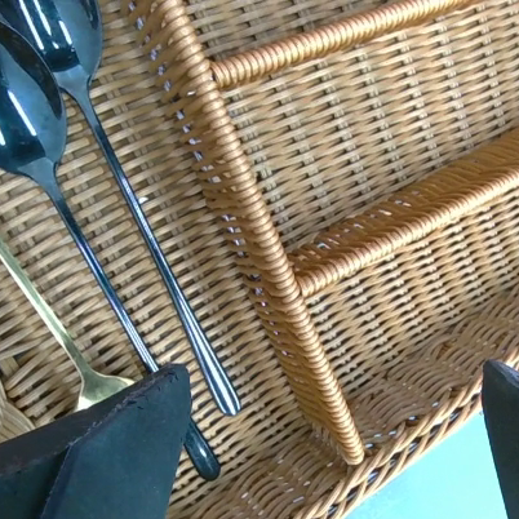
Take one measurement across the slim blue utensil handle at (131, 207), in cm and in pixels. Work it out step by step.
Actual size ≈ 15.3 cm
Opposite edges: (75, 92), (234, 414)
Size in the image = √((234 − 75)² + (414 − 92)²) = 359 px
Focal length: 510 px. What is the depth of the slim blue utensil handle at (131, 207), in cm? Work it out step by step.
Distance from the camera = focal length × actual size / size in the image = 510 × 15.3 / 359 = 21.7 cm
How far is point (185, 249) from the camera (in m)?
0.22
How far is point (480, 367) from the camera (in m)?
0.28
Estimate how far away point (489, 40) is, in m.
0.29
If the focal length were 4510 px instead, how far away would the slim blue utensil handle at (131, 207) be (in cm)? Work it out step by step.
Distance from the camera = focal length × actual size / size in the image = 4510 × 15.3 / 359 = 192.2 cm
